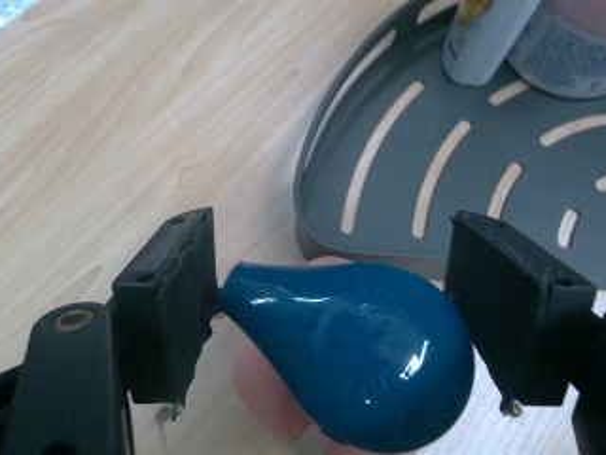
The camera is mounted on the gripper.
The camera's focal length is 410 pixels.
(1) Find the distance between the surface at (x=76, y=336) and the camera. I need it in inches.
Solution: Roughly 2.5 in.
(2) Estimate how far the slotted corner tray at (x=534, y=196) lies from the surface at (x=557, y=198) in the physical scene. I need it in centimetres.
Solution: Around 1.3 cm.
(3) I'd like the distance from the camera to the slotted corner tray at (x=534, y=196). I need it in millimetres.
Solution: Around 243 mm.
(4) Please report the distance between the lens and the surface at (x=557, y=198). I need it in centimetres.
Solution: It's roughly 24.2 cm from the lens.
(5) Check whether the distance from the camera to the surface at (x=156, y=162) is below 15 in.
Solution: Yes
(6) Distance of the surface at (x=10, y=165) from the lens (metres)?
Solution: I'd estimate 0.254 m.
